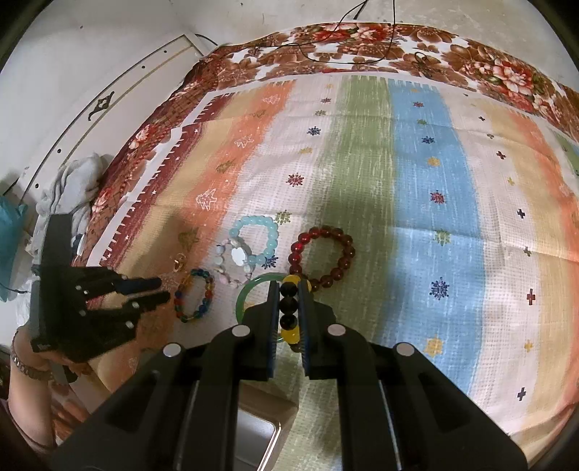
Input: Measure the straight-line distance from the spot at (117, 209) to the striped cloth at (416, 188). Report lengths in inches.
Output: Around 22.6 in.
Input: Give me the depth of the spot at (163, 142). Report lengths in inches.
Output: Roughly 19.2 in from the viewpoint.
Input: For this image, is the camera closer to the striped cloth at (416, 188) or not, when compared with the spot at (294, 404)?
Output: Nope
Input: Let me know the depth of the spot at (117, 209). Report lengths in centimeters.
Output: About 39.4 cm from the camera.
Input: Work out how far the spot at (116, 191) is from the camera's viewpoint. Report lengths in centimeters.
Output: Depth: 43.3 cm.
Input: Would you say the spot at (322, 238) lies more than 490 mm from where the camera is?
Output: Nope
